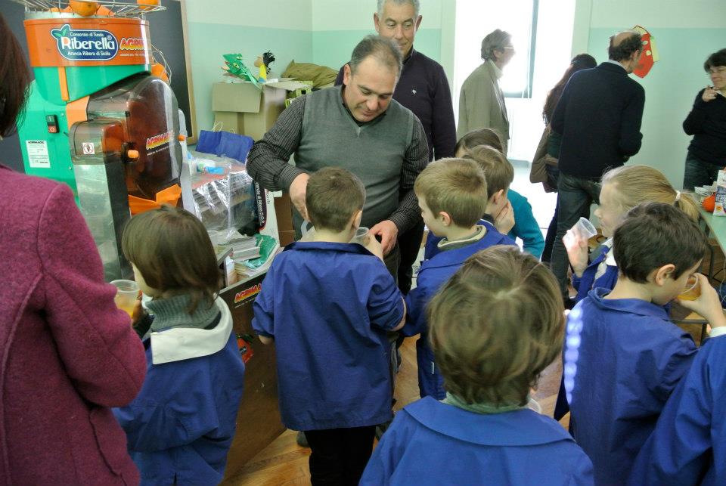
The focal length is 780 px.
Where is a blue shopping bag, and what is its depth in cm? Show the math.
Position in the image: (224, 144)
Edges: (198, 140), (250, 148)
Size in pixels = √((250 - 198)² + (148 - 140)²) = 53 px
Real size ≈ 24.4 cm
Depth = focal length · real size / size in pixels = 780 · 24.4 / 53 = 359.1 cm
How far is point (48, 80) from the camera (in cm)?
221.7
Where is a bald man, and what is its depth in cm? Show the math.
Position in the image: (594, 134)
Edges: (566, 302), (625, 32)
Size in pixels = √((625 - 566)² + (302 - 32)²) = 276 px
Real size ≈ 130.5 cm
Depth = focal length · real size / size in pixels = 780 · 130.5 / 276 = 368.8 cm
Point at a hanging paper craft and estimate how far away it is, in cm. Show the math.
Position in the image: (646, 53)
Edges: (643, 77), (646, 29)
Size in pixels = √((646 - 643)² + (77 - 29)²) = 48 px
Real size ≈ 27.9 cm
Depth = focal length · real size / size in pixels = 780 · 27.9 / 48 = 453.4 cm
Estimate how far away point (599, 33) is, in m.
4.663
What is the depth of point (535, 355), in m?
1.742
